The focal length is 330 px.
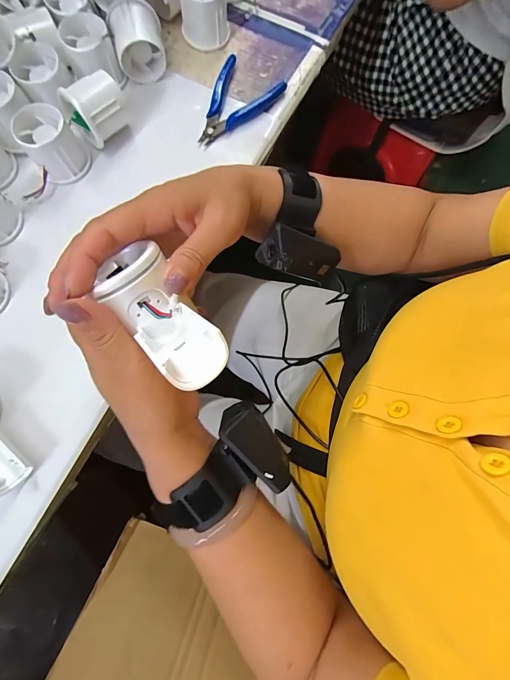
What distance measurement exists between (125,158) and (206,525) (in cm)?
38.3

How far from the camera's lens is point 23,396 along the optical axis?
0.312 meters

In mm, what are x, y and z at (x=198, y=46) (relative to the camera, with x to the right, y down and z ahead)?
(-70, -364, 405)

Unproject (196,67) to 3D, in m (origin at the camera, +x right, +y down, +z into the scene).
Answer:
(-0.073, -0.336, 0.403)

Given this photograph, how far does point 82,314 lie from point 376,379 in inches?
7.66

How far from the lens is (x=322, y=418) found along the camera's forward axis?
35.7 centimetres

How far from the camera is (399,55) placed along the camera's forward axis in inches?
23.08

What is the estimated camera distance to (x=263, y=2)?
42.5 cm

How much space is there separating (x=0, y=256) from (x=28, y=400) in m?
0.154

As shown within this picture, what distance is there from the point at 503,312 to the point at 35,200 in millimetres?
441

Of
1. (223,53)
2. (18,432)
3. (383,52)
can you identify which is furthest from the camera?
(383,52)

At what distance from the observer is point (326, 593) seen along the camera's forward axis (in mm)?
244

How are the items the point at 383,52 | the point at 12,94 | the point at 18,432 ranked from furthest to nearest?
1. the point at 383,52
2. the point at 12,94
3. the point at 18,432

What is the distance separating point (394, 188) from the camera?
0.303 meters

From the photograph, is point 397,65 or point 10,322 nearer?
point 10,322

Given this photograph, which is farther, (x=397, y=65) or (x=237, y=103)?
(x=397, y=65)

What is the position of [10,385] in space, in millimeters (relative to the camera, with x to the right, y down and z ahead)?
(-234, 44, 313)

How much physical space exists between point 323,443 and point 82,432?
0.243 metres

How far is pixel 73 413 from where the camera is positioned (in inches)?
12.48

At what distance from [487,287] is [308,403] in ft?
0.704

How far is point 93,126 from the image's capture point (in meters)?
0.333

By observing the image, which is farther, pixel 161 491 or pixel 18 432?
pixel 18 432

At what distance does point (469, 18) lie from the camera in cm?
51.8
